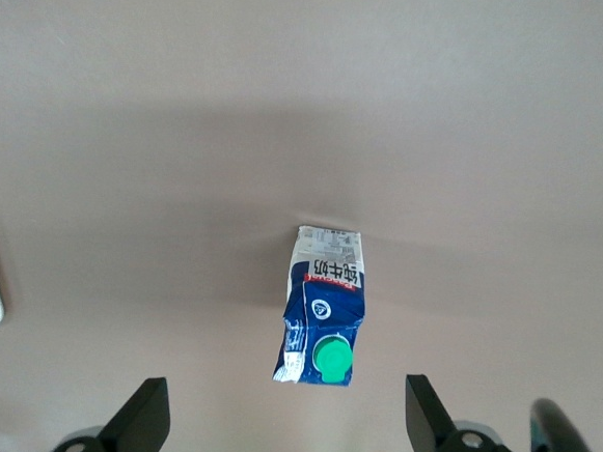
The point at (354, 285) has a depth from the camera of 35.7 cm.
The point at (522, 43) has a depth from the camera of 41.0 cm.
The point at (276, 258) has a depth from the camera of 51.3 cm.
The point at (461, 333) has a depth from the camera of 53.0 cm.
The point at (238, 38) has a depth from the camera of 43.2 cm.
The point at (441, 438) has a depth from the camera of 11.0 cm.
